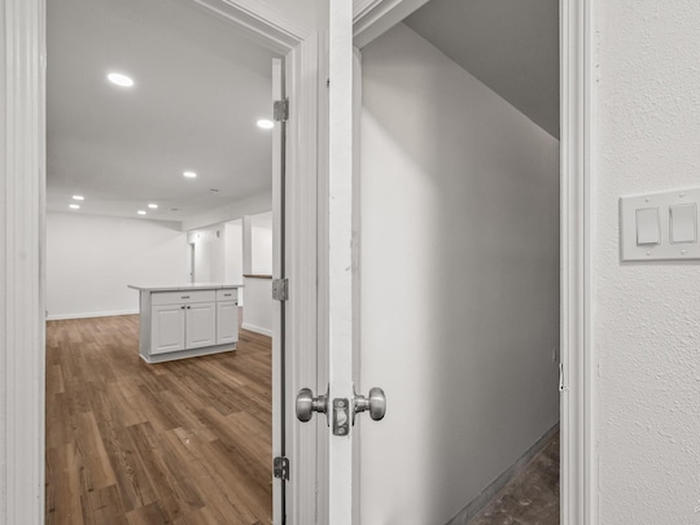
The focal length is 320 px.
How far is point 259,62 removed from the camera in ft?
6.46

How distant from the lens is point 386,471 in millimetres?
1340

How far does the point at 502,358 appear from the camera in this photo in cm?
193

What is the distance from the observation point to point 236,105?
2545 mm

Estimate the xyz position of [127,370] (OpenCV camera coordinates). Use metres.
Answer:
(-2.51, 1.22, 3.65)

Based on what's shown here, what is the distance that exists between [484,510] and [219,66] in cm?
301

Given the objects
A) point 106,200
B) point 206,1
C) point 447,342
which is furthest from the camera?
point 106,200

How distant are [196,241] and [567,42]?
33.8ft

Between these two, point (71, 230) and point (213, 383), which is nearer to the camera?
point (213, 383)

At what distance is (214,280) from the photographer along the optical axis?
8.86 metres

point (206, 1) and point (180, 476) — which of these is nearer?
point (206, 1)

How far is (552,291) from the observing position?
8.36 ft

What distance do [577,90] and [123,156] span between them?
4484mm

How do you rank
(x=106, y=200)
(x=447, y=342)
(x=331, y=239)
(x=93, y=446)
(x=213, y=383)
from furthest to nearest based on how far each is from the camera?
(x=106, y=200)
(x=213, y=383)
(x=93, y=446)
(x=447, y=342)
(x=331, y=239)

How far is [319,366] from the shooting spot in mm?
1243

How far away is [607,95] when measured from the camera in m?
0.62

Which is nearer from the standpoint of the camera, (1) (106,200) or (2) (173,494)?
(2) (173,494)

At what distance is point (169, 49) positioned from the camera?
1849 mm

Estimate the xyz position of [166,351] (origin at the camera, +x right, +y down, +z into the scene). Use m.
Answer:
(-2.26, 1.10, 3.97)

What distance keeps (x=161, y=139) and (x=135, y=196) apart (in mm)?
3237

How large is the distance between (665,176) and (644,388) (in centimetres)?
38

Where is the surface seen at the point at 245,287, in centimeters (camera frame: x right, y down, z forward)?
(-188, 45, 583)

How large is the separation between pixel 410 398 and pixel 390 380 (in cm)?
15
